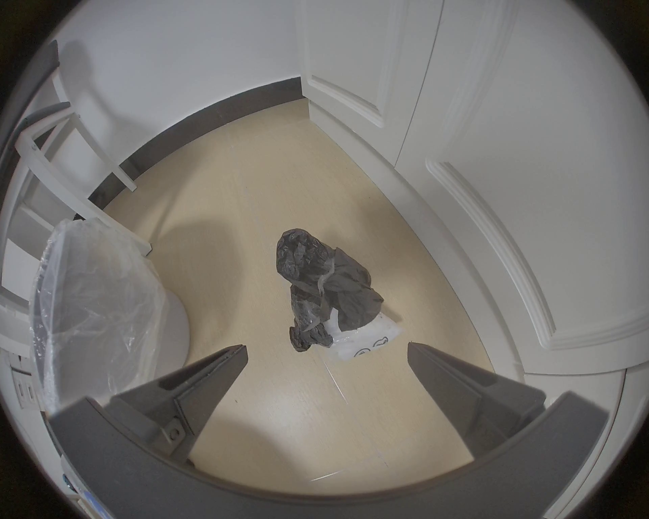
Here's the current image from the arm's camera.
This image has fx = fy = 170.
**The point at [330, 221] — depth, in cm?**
~33.2 centimeters

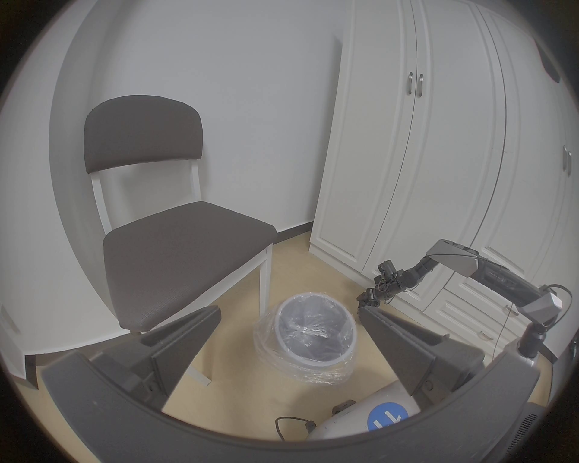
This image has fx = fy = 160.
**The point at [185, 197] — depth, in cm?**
~59.3 centimeters

